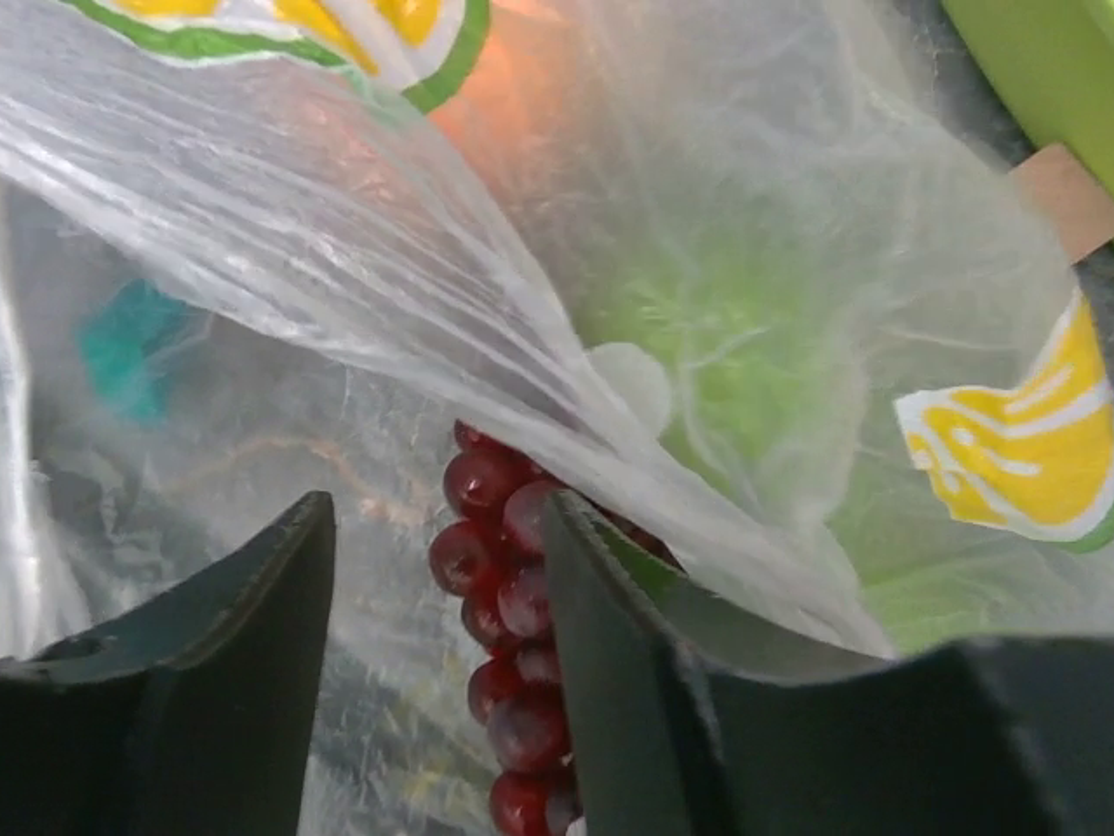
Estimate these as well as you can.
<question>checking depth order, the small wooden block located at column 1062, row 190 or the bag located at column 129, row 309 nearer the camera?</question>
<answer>small wooden block</answer>
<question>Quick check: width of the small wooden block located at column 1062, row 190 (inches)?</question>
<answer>0.6</answer>
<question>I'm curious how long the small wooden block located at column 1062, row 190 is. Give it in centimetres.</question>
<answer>3.0</answer>
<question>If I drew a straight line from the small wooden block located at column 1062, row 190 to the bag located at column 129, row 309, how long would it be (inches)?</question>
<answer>11.5</answer>
